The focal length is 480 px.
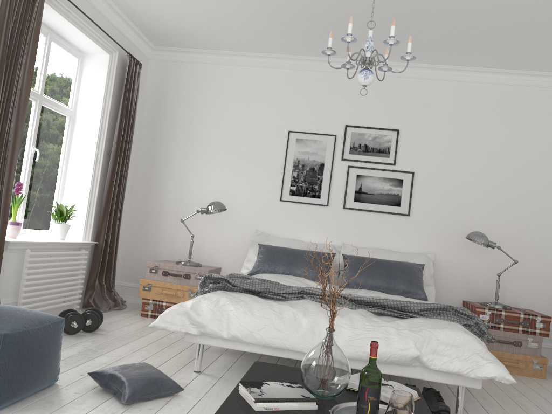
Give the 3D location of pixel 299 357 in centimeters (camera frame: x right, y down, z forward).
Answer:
(15, 95, 300)

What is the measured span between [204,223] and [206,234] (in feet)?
0.42

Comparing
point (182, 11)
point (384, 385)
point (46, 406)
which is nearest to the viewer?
point (384, 385)

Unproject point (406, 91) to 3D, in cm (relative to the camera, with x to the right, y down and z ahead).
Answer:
(145, -128, 531)

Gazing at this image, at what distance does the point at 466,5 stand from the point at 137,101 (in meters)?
3.47

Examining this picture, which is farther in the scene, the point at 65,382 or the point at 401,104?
the point at 401,104

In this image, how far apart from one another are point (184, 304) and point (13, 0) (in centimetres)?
244

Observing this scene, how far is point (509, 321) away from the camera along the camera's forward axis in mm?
4283

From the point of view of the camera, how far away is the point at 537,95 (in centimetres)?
511

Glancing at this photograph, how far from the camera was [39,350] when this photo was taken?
2.37 metres

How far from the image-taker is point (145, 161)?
5677mm

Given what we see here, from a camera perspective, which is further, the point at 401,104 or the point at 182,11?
the point at 401,104

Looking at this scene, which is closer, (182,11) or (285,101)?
(182,11)

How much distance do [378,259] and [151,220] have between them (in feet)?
8.68

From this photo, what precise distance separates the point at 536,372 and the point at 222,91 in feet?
14.1

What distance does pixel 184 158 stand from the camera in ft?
18.4

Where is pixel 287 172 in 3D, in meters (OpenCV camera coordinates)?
(0.13, -0.39, 5.42)

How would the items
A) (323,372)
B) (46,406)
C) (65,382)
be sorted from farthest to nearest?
1. (65,382)
2. (46,406)
3. (323,372)

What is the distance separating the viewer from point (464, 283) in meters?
5.06

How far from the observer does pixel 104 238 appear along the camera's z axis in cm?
493

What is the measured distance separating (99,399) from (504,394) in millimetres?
2860

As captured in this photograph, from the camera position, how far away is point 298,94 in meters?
5.48

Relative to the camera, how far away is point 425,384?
357 cm
